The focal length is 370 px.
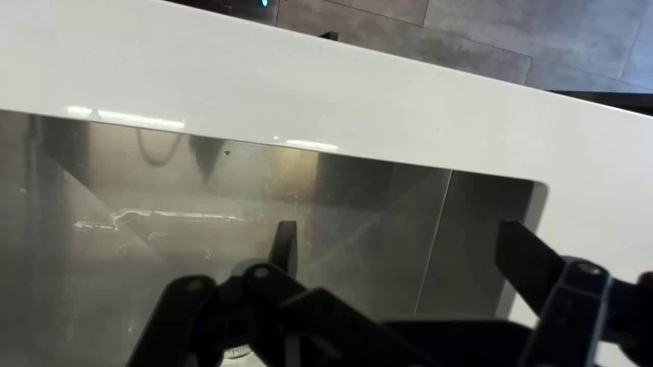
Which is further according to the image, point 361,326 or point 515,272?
point 515,272

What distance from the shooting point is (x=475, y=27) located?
5.304ft

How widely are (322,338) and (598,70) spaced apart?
2301 mm

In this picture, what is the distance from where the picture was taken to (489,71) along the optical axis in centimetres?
169.4

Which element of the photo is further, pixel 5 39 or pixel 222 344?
pixel 5 39

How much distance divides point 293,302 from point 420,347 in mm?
32

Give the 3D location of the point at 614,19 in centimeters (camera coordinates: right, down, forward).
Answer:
(137.3, -80.3, 180.6)

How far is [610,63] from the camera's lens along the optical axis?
1.869 meters

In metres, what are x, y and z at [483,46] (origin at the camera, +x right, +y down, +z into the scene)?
(0.681, -0.615, 1.651)

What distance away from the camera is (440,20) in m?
1.565

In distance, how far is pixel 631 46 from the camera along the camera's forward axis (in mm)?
1875

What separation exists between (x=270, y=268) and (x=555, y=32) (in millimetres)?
2073

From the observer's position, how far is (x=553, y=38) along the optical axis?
173.9 cm

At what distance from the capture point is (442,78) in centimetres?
30.7

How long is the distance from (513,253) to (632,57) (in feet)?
7.794

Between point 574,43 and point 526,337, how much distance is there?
7.034 feet

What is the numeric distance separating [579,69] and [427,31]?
85.1 centimetres

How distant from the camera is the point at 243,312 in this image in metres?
0.113

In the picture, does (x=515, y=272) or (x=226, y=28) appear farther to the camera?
(x=226, y=28)

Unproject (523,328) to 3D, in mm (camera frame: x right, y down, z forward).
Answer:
(48, 35, 92)

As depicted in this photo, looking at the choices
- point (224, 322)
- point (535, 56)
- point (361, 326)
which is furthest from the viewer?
point (535, 56)

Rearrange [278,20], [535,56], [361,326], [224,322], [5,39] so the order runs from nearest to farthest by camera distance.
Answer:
[361,326] → [224,322] → [5,39] → [278,20] → [535,56]

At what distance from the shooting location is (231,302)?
11.1 centimetres
